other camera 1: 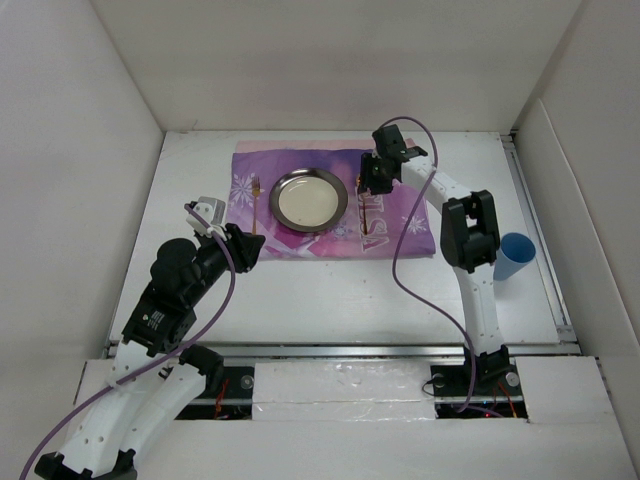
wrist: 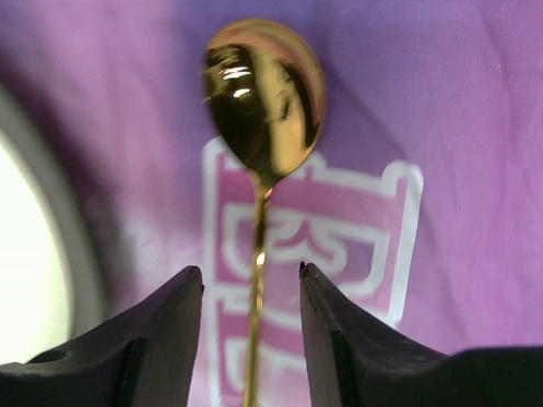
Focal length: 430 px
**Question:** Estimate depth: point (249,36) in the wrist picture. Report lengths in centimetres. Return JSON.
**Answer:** {"value_cm": 12.2}

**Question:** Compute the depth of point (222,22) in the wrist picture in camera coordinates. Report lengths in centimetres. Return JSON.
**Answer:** {"value_cm": 13.7}

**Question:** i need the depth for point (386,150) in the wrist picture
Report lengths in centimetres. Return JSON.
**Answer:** {"value_cm": 13.6}

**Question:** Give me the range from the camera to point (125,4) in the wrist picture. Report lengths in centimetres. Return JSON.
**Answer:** {"value_cm": 14.4}

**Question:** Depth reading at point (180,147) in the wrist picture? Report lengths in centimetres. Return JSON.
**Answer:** {"value_cm": 15.7}

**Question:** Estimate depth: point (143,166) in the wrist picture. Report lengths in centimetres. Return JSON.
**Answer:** {"value_cm": 16.3}

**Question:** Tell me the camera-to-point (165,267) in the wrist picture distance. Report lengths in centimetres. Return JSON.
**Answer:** {"value_cm": 17.5}

